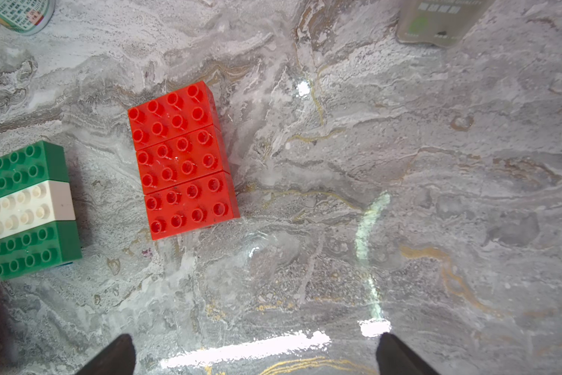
From the tips of the fingers, how far is it to the green-and-white block near column 31, row 209? Reply in plain English. -> Distance is 0.217 meters.
